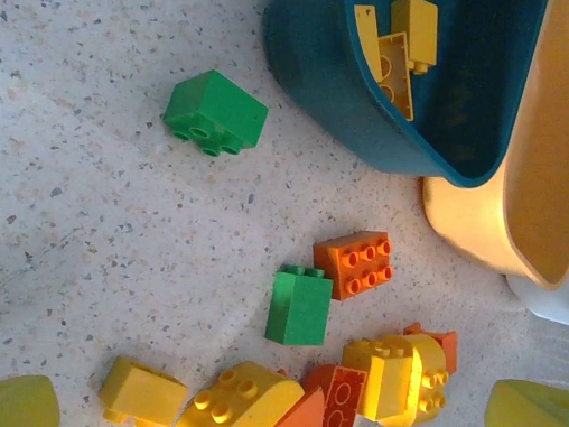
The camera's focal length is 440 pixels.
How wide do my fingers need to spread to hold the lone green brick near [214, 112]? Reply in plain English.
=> Looks like 44 millimetres.
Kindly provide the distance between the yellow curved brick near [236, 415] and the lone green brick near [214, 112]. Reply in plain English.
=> Somewhere around 132 millimetres.
